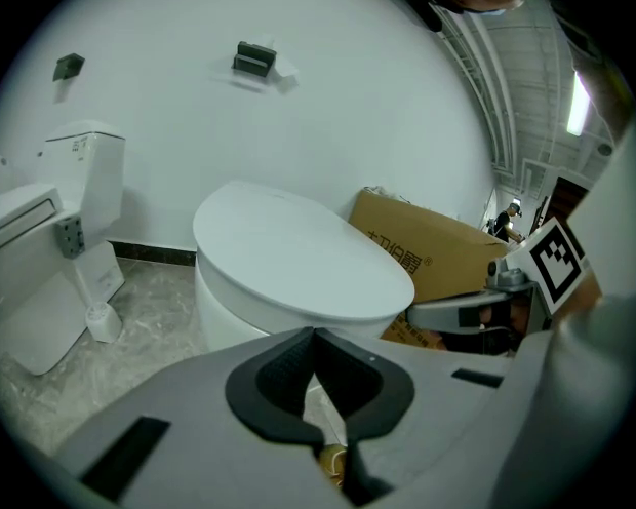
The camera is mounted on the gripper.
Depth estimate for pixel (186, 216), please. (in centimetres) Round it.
60 cm
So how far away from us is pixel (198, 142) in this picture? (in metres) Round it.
0.48 m
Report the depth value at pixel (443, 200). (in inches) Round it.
55 in
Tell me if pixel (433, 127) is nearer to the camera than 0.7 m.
no
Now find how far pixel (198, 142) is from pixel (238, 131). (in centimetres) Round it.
18 cm
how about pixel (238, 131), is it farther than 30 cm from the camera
yes
